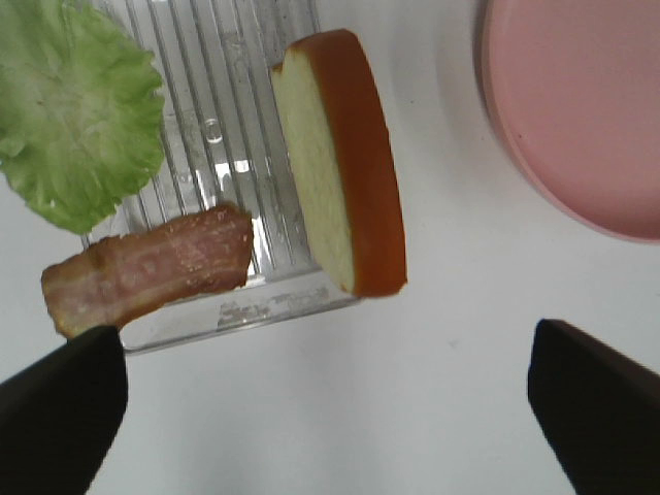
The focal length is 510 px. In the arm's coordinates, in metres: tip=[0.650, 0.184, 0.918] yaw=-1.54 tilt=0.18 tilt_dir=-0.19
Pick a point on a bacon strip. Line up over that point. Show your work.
Bacon strip: pixel (125, 277)
Going straight down, the gripper lands at: (310, 227)
Error right in the picture ≈ -0.098 m
Error up in the picture ≈ -0.026 m
Picture right, in the arm's axes = (cos(yaw), sin(yaw)) = (cos(-1.54), sin(-1.54)) = (0.031, -1.000)
Picture up, in the arm's axes = (-sin(yaw), cos(yaw)) = (1.000, 0.031)
Move = error right × picture right + error up × picture up = -0.098 × (0.031, -1.000) + (-0.026) × (1.000, 0.031) = (-0.029, 0.097) m
Target = tip + move = (0.650, 0.184) + (-0.029, 0.097) = (0.621, 0.281) m
Length of the move = √((-0.029)² + 0.097²) = 0.101 m
Lined up already (within 0.02 m)? 0.101 ≥ 0.02, so no
